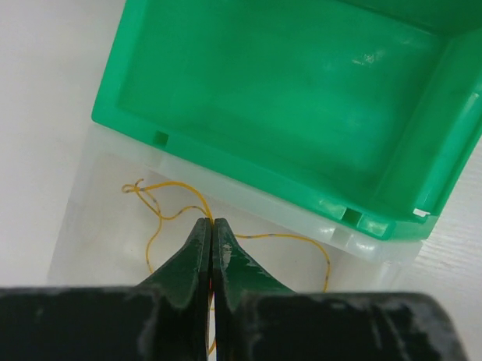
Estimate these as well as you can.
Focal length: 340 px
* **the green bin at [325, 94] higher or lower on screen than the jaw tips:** higher
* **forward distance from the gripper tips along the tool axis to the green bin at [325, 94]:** 9.3 cm
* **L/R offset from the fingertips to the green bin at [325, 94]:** 6.9 cm right
